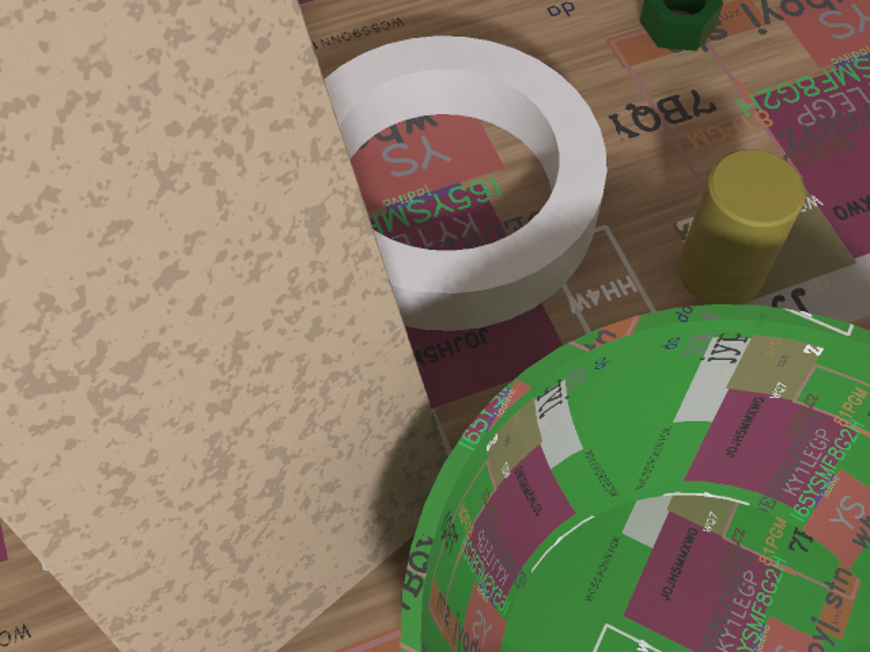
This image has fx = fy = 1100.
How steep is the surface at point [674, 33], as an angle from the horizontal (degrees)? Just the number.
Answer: 90
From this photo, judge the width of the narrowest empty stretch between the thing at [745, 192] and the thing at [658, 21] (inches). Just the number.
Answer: 3.4
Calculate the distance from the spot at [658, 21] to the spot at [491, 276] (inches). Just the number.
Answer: 5.5
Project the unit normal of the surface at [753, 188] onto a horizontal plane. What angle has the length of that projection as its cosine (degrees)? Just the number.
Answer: 90
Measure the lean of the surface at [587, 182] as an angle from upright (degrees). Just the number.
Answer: 90
